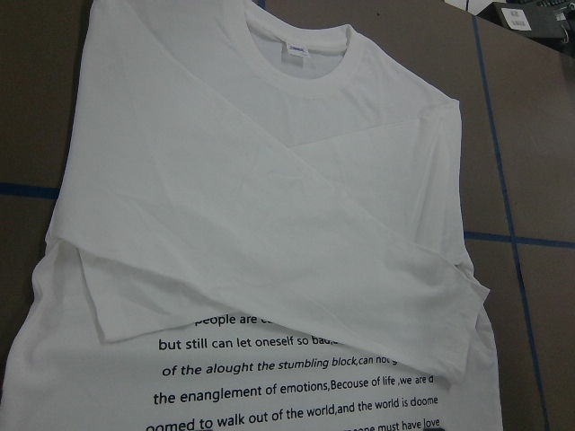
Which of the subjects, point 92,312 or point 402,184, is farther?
point 402,184

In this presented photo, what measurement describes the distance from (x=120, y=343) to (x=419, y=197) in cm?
38.8

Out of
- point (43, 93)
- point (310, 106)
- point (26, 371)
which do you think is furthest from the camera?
point (310, 106)

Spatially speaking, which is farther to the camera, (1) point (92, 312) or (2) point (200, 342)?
(2) point (200, 342)

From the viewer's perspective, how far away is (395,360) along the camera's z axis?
459 mm

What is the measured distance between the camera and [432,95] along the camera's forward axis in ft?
2.011

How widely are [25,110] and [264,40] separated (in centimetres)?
27.1

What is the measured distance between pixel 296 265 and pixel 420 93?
337 millimetres

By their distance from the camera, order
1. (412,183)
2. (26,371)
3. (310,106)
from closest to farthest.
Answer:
1. (26,371)
2. (310,106)
3. (412,183)

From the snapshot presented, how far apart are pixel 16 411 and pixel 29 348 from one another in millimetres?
44

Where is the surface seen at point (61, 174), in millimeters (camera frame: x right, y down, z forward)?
(-195, -37, 360)

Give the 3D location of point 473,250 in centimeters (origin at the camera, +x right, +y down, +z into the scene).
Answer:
(25.2, 4.5, 56.8)

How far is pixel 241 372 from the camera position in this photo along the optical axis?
1.252ft

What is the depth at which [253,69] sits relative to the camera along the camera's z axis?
1.579 ft

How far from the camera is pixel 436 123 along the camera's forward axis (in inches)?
23.42

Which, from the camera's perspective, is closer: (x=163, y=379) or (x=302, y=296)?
(x=163, y=379)

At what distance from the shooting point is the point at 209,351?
1.225ft

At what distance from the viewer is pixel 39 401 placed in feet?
1.011

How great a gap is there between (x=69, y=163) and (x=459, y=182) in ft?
1.607

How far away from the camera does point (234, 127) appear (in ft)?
1.473

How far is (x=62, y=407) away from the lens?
0.314 meters

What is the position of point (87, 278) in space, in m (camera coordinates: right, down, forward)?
(-0.164, 0.050, 0.343)

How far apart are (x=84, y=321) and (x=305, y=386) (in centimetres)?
21.0
